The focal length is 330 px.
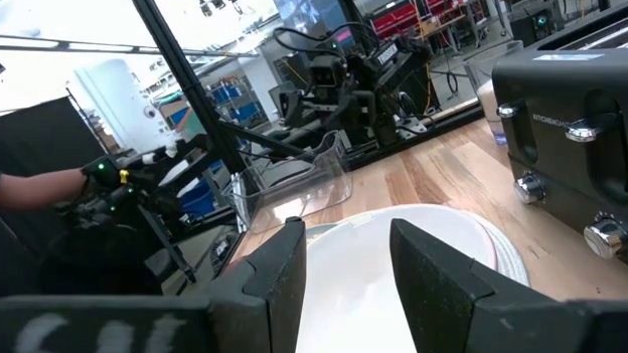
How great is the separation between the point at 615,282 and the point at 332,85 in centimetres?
48.7

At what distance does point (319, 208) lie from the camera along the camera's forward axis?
2.221 ft

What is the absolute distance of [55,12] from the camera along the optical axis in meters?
3.57

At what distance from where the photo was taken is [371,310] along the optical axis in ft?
1.03

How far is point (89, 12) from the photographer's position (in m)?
3.77

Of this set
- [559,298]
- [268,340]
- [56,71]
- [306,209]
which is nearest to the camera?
[268,340]

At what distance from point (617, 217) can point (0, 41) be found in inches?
184.93

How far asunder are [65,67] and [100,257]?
131.76 inches

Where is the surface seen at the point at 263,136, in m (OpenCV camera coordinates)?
(-0.131, -0.104, 0.847)

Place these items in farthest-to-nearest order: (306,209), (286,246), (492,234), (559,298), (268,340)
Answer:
(306,209) > (492,234) > (559,298) > (286,246) > (268,340)

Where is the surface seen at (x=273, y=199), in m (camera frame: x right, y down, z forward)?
(-0.092, 0.053, 0.739)

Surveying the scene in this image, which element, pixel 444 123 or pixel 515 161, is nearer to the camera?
pixel 515 161

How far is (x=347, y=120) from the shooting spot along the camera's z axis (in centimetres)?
59.9

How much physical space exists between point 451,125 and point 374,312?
1.903 feet

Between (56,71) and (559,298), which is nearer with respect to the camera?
(559,298)

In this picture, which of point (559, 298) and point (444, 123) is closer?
point (559, 298)

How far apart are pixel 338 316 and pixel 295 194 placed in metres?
0.42

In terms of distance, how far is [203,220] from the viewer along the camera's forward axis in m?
0.97

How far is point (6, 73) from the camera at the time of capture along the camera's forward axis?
325.3cm

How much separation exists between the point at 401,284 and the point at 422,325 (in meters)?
0.01

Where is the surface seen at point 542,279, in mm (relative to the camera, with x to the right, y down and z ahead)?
(205, 92, 285)

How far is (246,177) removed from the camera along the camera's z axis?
839mm

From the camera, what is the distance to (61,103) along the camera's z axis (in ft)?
8.05
